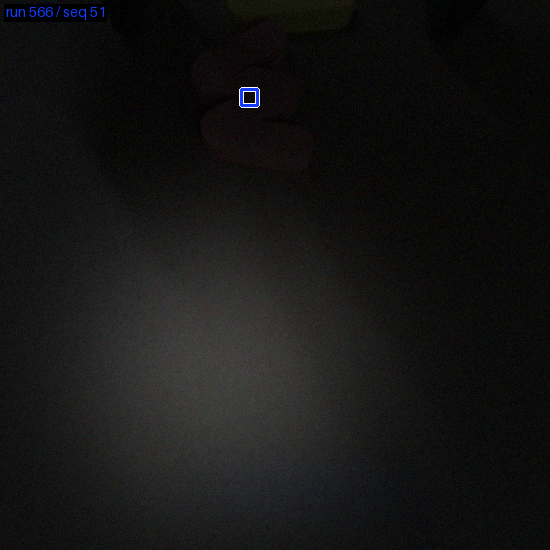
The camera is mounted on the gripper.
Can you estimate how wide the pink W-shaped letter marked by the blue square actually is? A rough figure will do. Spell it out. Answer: One inch.
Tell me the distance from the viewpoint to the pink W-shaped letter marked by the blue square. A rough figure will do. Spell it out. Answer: Five inches.
